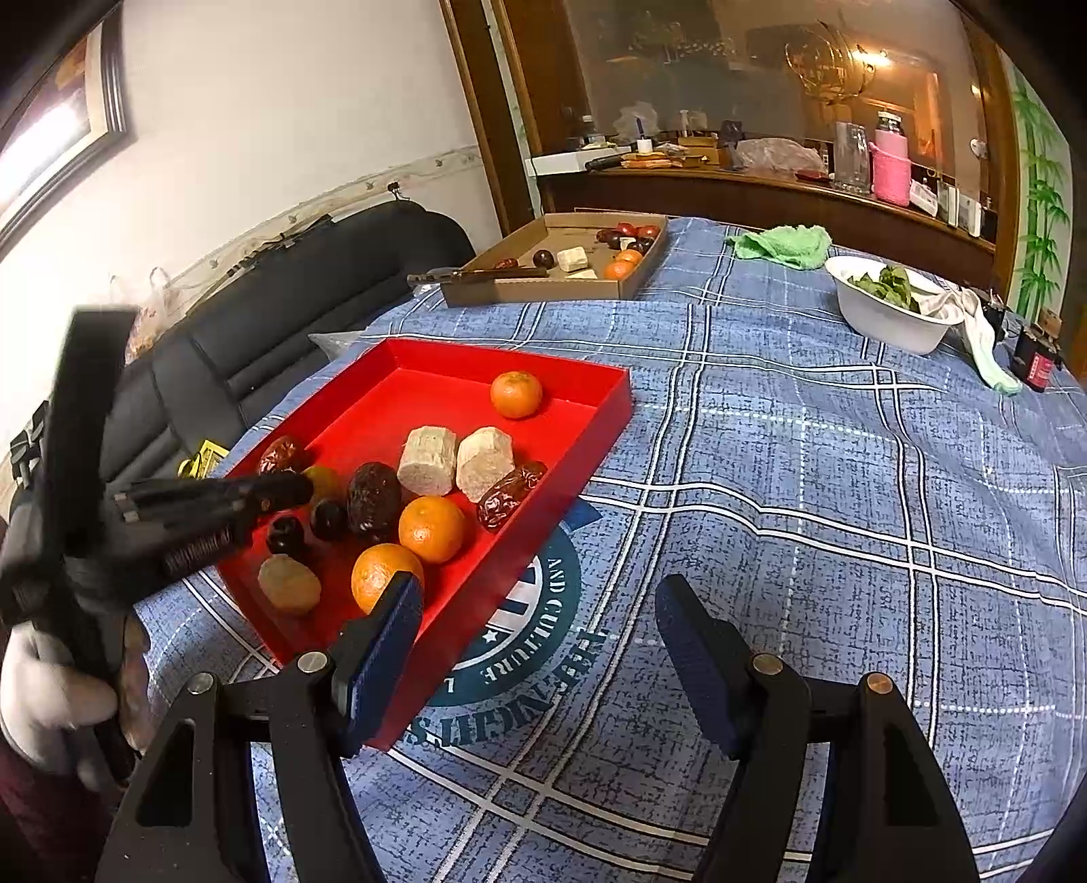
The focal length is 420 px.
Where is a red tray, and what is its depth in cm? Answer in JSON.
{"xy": [405, 384], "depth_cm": 34.3}
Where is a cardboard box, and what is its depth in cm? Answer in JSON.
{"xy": [556, 231], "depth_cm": 60.1}
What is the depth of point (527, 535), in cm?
18.7
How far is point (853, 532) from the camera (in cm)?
16.4
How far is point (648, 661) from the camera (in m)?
0.148
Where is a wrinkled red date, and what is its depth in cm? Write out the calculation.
Location: (511, 488)
Endpoints: (481, 524), (534, 461)
Apparent size = sqrt((534 - 481)**2 + (524 - 461)**2) = 82 px
True size ~ 4.1 cm
Depth = focal length * true size / apparent size = 420 * 4.1 / 82 = 21.0 cm
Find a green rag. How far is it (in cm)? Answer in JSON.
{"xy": [794, 246], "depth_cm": 41.3}
